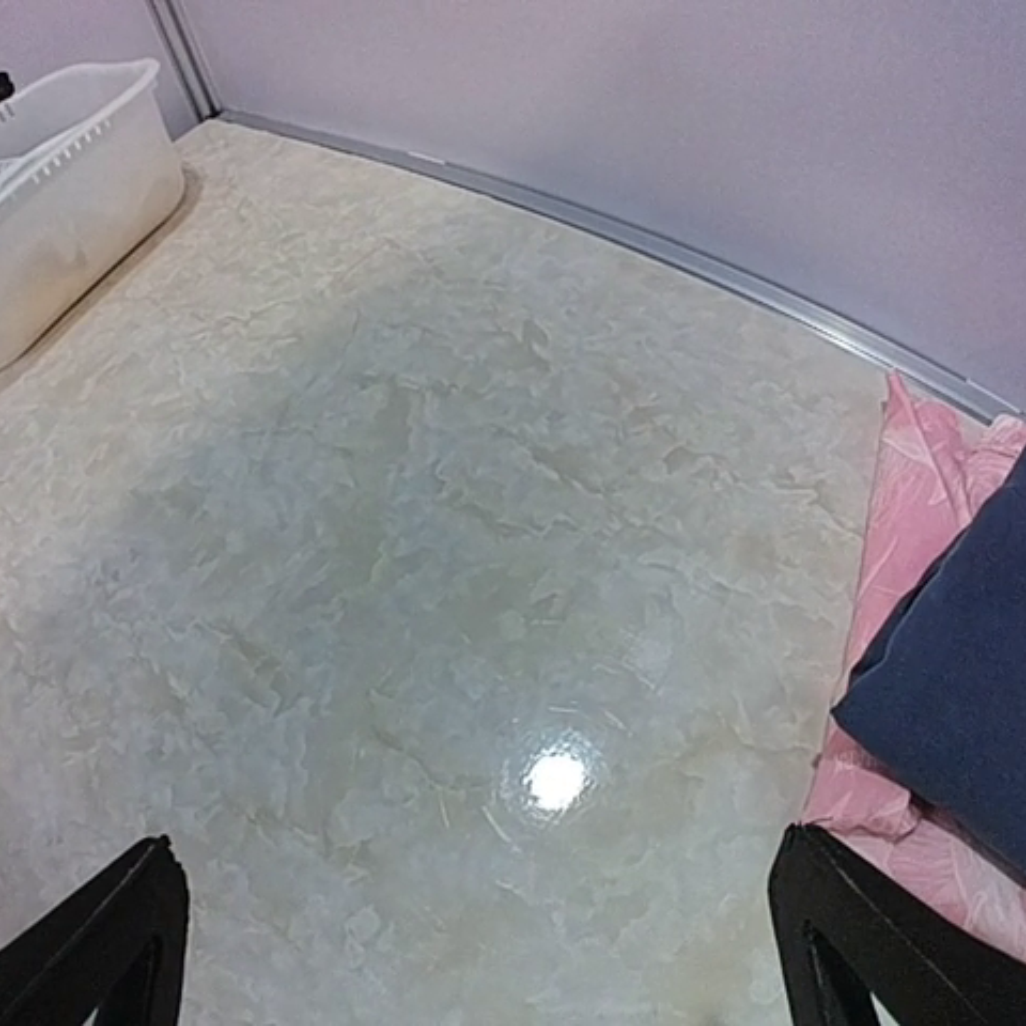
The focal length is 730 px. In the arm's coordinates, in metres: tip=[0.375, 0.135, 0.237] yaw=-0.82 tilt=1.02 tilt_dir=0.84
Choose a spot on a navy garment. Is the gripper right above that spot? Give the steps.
Navy garment: pixel (1003, 685)
Where the gripper would land: (558, 917)
Gap right in the picture ≈ 0.200 m
Gap up in the picture ≈ 0.062 m
Picture right, in the arm's axes = (cos(yaw), sin(yaw)) = (cos(-0.82), sin(-0.82)) = (0.682, -0.731)
Picture up, in the arm's axes = (-sin(yaw), cos(yaw)) = (0.731, 0.682)
Move = gap right × picture right + gap up × picture up = 0.200 × (0.682, -0.731) + 0.062 × (0.731, 0.682) = (0.182, -0.104) m
Target = tip + move = (0.375, 0.135) + (0.182, -0.104) = (0.557, 0.031) m
Distance to move = √(0.182² + (-0.104)²) = 0.210 m
Lined up (within 0.02 m)? 0.210 ≥ 0.02, so no
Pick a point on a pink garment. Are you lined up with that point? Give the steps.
Pink garment: pixel (935, 479)
Where the gripper would land: (558, 917)
Gap right in the picture ≈ 0.214 m
Gap up in the picture ≈ 0.179 m
Picture right, in the arm's axes = (cos(yaw), sin(yaw)) = (cos(-0.82), sin(-0.82)) = (0.682, -0.731)
Picture up, in the arm's axes = (-sin(yaw), cos(yaw)) = (0.731, 0.682)
Move = gap right × picture right + gap up × picture up = 0.214 × (0.682, -0.731) + 0.179 × (0.731, 0.682) = (0.277, -0.034) m
Target = tip + move = (0.375, 0.135) + (0.277, -0.034) = (0.652, 0.101) m
Distance to move = √(0.277² + (-0.034)²) = 0.279 m
Lined up (within 0.02 m)? 0.279 ≥ 0.02, so no
